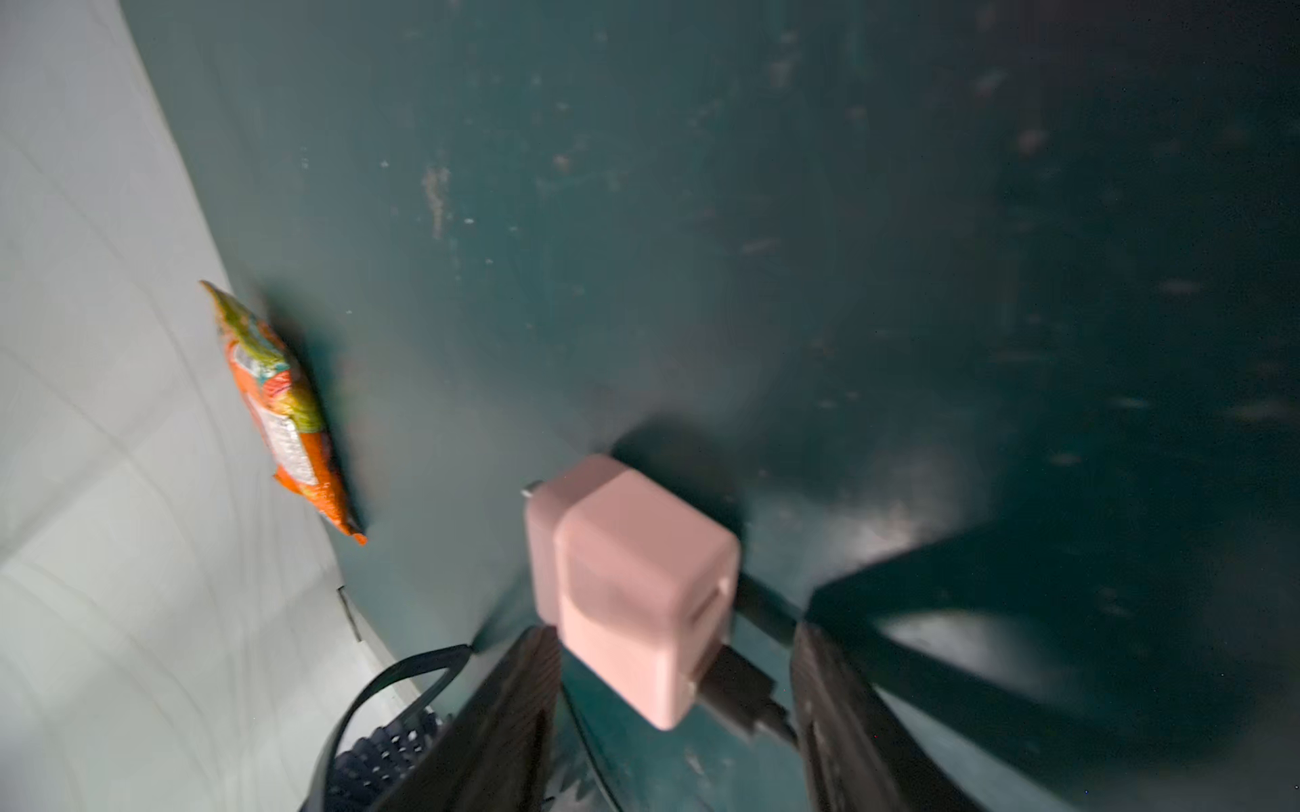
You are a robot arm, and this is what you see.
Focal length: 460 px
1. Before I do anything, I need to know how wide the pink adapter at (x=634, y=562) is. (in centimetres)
~5.1 centimetres
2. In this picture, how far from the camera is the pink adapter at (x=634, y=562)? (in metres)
~0.090 metres
